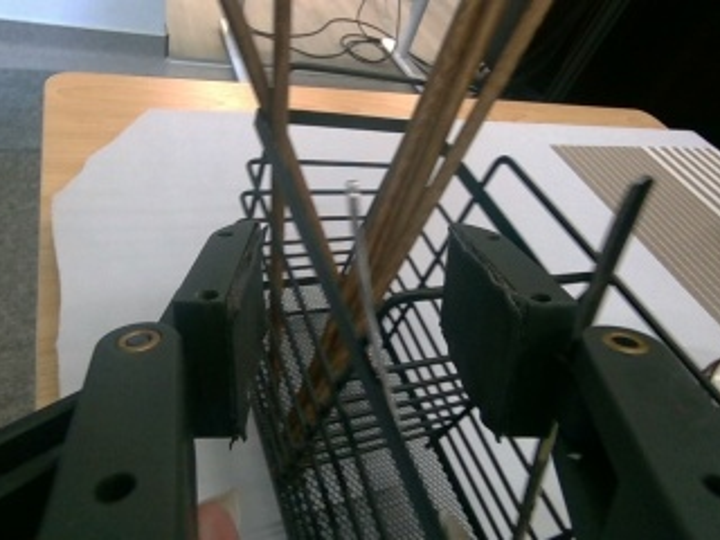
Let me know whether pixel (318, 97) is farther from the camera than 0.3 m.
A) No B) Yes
B) Yes
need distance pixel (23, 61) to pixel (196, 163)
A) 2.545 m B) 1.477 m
B) 1.477 m
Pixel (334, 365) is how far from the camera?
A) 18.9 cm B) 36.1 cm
A) 18.9 cm
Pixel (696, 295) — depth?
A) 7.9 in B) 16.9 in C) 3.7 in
B) 16.9 in
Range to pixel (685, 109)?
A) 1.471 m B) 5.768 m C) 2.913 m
A) 1.471 m
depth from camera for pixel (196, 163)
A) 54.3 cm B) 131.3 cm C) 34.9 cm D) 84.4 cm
C) 34.9 cm
